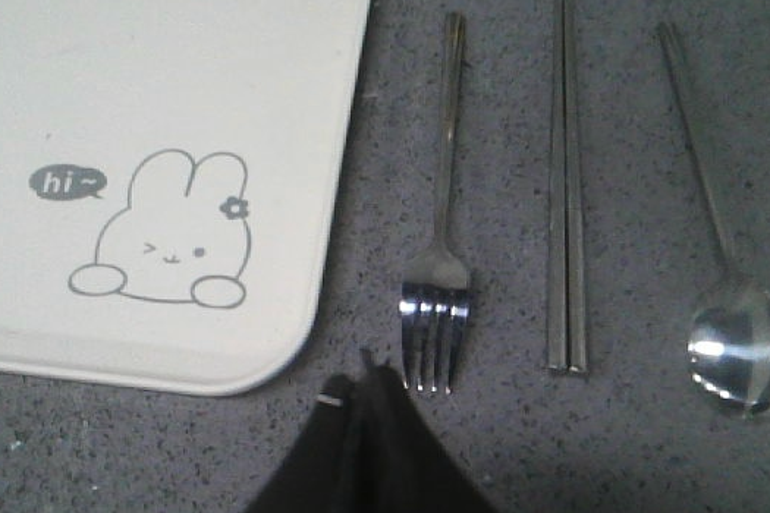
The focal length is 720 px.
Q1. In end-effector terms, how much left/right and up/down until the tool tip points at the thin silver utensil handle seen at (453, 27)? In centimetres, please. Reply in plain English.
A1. Go 4.3 cm right and 4.1 cm up.

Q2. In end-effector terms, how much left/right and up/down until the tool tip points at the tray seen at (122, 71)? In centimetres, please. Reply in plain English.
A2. Go 10.9 cm left and 2.2 cm up.

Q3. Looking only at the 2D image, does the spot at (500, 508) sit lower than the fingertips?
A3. Yes.

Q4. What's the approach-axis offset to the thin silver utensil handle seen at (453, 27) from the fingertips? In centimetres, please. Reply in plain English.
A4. Still 25.2 cm.

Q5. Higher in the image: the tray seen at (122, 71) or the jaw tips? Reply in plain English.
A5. The tray seen at (122, 71) is higher in the image.

